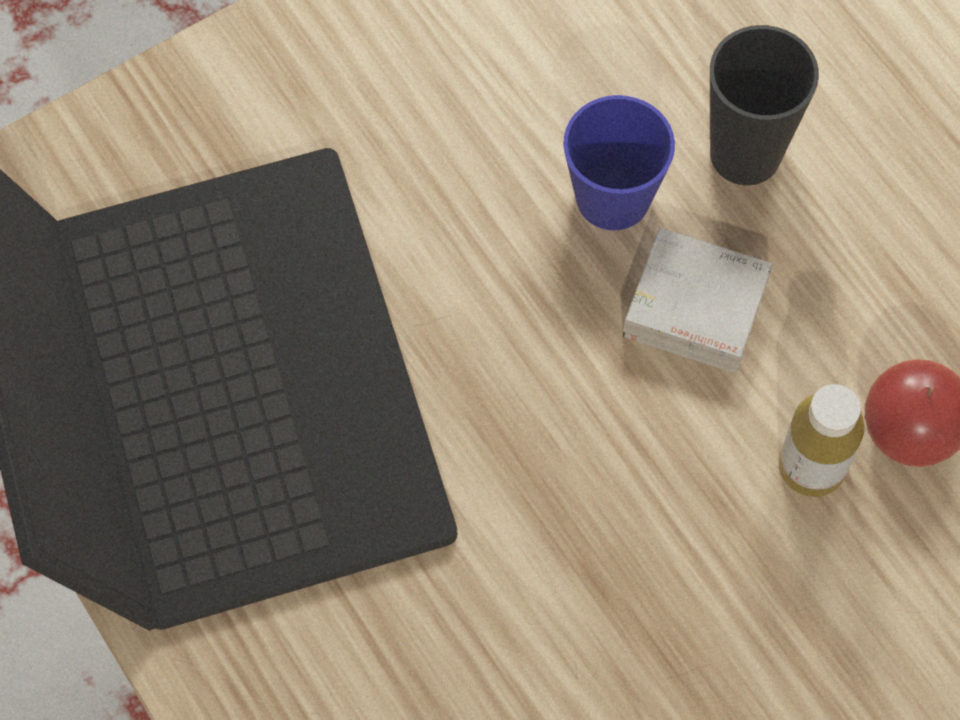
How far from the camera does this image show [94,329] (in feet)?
4.586

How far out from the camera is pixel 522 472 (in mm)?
1369

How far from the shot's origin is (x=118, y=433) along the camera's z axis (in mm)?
1369

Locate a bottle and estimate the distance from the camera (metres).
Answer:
[822, 441], 1.288 metres

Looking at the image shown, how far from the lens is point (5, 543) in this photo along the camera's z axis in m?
2.105

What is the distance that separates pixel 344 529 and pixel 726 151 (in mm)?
366

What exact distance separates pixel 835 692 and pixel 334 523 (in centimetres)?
33.7

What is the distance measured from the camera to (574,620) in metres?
1.329

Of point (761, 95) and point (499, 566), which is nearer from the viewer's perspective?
point (499, 566)

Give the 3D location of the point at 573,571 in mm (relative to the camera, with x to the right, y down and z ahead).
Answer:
(60, 137, 1342)

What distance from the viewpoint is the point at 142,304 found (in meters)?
1.406

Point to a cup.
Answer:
(617, 159)

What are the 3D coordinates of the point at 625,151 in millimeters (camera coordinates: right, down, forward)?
(101, -145, 1439)

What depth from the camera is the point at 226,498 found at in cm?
135.0

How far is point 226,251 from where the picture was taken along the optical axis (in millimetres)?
1420

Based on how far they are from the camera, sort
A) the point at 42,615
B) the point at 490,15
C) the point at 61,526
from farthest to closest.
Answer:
the point at 42,615 > the point at 490,15 > the point at 61,526

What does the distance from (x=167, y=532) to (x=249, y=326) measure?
153 mm

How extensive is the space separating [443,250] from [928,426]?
0.352 meters

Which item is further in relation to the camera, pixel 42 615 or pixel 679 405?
pixel 42 615
